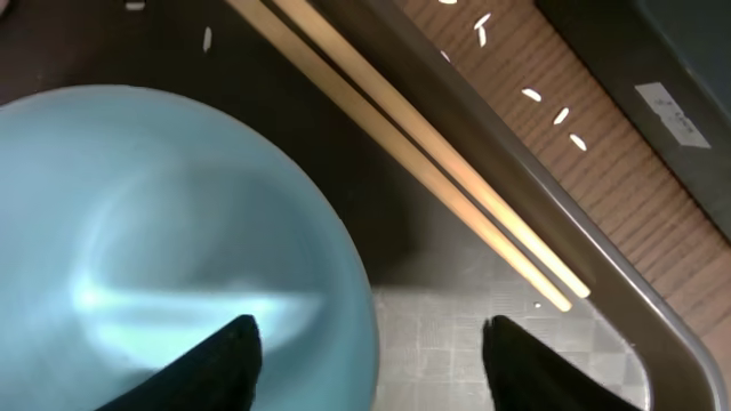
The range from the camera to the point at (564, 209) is 122 mm.
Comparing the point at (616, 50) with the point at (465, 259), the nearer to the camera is the point at (616, 50).
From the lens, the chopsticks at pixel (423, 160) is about 122 mm away.
